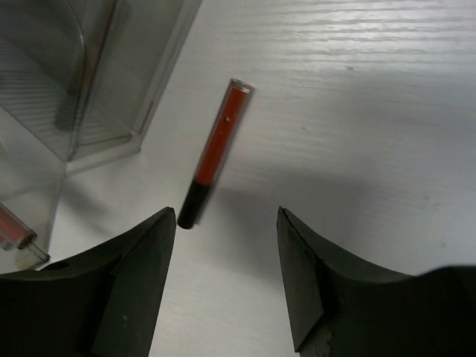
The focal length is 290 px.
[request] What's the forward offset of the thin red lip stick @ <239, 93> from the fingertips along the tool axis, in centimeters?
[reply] 5.8 centimeters.
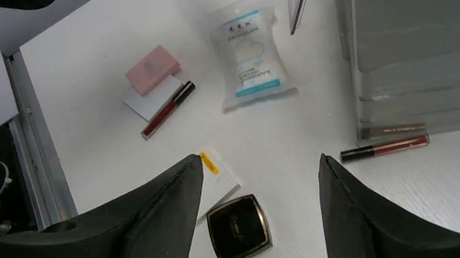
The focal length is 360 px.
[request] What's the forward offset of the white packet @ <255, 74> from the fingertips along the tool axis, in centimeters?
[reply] 27.1 centimeters.
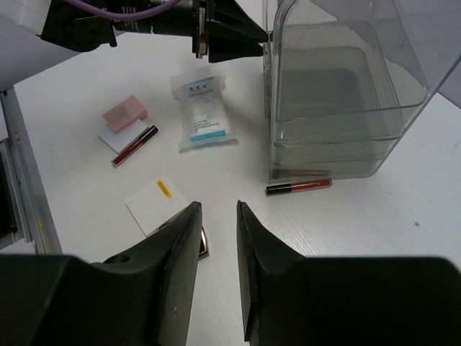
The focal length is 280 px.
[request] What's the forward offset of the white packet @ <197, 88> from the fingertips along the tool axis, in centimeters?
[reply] 37.5 centimeters.
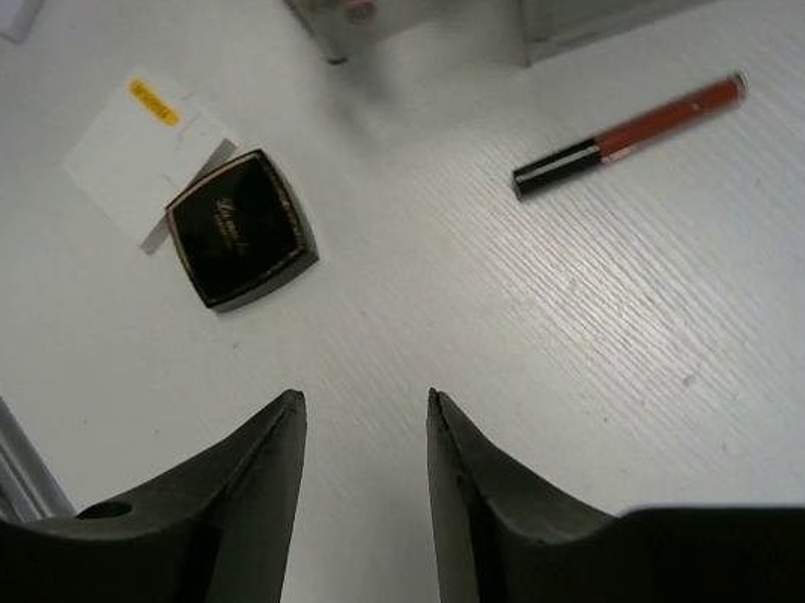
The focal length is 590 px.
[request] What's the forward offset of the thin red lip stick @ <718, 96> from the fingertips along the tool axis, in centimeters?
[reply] 16.2 centimeters.
